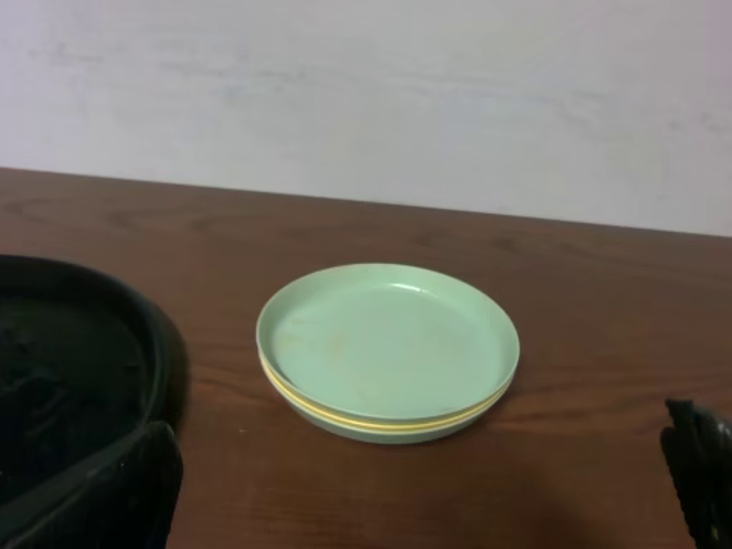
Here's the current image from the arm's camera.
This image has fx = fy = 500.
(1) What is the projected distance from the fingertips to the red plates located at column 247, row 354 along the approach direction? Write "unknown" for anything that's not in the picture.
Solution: unknown
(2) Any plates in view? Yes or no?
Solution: yes
